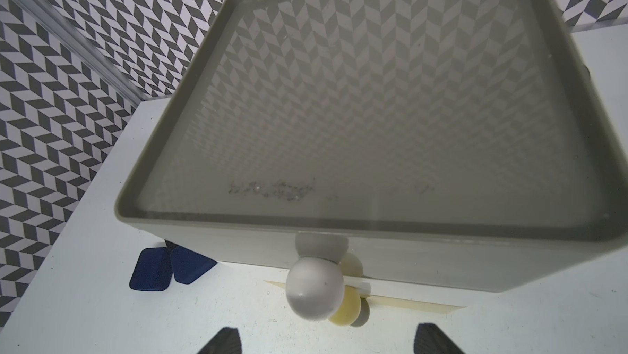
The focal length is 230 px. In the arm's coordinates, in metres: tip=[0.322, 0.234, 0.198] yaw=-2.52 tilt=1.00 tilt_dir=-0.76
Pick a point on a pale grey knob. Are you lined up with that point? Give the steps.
Pale grey knob: at (315, 293)
Where the gripper would land if lowered straight down: (363, 338)
Gap right in the image ≈ -0.005 m
Gap up in the image ≈ 0.016 m
Image right, in the arm's axes = (cos(yaw), sin(yaw)) = (cos(-2.52), sin(-2.52)) = (-0.813, -0.582)
Image up, in the arm's axes = (-sin(yaw), cos(yaw)) = (0.582, -0.813)
Move = gap right × image right + gap up × image up = -0.005 × (-0.813, -0.582) + 0.016 × (0.582, -0.813) = (0.013, -0.010) m
New position = tip + move = (0.322, 0.234) + (0.013, -0.010) = (0.335, 0.224) m
Length of the move = √(0.013² + (-0.010)²) = 0.016 m
Lined up (within 0.02 m)? 0.016 < 0.02, so yes
